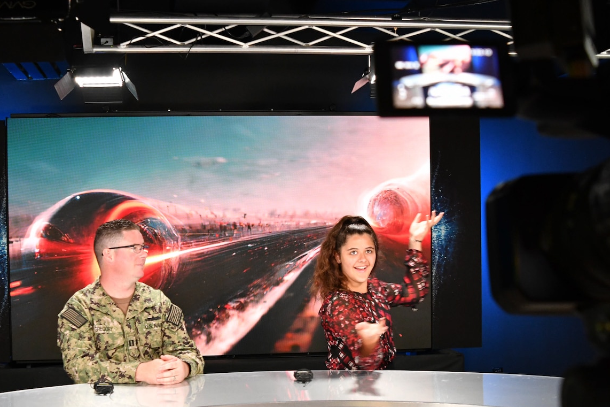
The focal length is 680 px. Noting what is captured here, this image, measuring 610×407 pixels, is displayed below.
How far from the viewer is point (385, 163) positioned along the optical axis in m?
5.32

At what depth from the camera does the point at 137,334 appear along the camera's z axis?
9.73ft

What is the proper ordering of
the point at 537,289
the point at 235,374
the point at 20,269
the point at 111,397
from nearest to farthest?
the point at 537,289 → the point at 111,397 → the point at 235,374 → the point at 20,269

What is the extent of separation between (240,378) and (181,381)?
9.7 inches

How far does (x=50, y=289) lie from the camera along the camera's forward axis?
487cm

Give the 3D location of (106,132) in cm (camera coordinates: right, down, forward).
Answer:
(-149, -53, 502)

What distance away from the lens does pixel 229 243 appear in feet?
16.9

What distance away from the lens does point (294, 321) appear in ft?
16.9

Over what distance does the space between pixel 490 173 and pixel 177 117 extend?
263 centimetres

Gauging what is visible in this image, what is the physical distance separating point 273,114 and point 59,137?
162 cm

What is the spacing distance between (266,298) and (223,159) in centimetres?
112

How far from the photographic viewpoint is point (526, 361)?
5.72 meters

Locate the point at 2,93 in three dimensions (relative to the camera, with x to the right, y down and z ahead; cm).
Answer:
(-232, -84, 513)

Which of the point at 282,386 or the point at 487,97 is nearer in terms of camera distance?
the point at 487,97

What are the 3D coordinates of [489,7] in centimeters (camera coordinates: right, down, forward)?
(153, -163, 578)

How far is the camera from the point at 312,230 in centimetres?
525

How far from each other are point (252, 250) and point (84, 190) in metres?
1.34

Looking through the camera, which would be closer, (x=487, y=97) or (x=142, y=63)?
(x=487, y=97)

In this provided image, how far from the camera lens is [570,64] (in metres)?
0.79

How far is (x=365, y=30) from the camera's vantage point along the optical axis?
217 inches

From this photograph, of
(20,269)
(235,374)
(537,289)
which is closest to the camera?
(537,289)

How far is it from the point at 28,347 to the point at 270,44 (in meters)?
2.87

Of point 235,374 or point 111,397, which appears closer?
point 111,397
